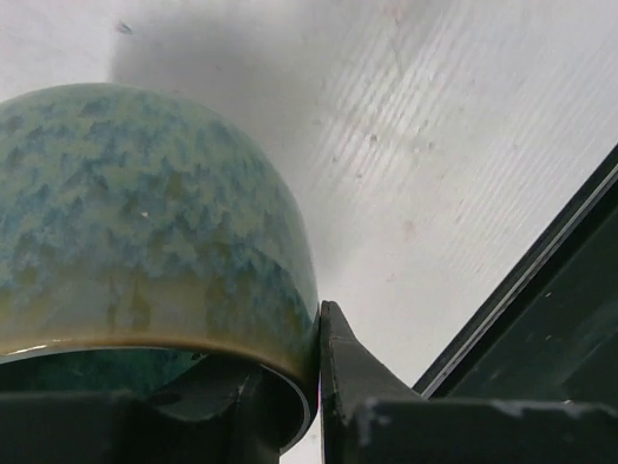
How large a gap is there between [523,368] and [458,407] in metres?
0.299

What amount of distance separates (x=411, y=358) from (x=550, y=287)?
9.2 cm

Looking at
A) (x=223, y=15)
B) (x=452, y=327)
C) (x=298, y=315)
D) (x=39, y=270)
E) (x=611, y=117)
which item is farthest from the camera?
(x=452, y=327)

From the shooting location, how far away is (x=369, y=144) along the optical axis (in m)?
0.218

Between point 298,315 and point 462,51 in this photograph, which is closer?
point 298,315

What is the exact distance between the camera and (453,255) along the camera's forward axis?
0.817ft

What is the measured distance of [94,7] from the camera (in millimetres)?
188

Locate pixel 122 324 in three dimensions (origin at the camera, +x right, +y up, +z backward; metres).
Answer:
(-0.030, -0.015, -0.075)

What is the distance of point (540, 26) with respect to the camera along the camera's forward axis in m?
0.193

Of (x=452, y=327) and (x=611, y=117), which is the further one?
(x=452, y=327)

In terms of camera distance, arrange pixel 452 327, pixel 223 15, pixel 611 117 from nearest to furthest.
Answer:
pixel 223 15, pixel 611 117, pixel 452 327

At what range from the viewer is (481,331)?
0.917ft

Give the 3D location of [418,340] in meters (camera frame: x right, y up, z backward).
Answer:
(0.067, -0.066, -0.280)

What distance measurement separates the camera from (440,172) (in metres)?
0.225

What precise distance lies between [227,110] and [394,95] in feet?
0.244

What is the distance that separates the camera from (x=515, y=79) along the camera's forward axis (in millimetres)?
204

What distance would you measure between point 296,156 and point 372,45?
58mm

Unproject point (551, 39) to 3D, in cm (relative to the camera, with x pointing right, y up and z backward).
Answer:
(10.2, 8.1, -19.6)

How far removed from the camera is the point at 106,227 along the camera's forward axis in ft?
0.270

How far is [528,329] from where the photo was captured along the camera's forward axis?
27.7cm

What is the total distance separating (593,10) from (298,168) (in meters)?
0.139

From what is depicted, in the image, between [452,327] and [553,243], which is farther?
[452,327]

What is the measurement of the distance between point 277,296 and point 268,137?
130 mm
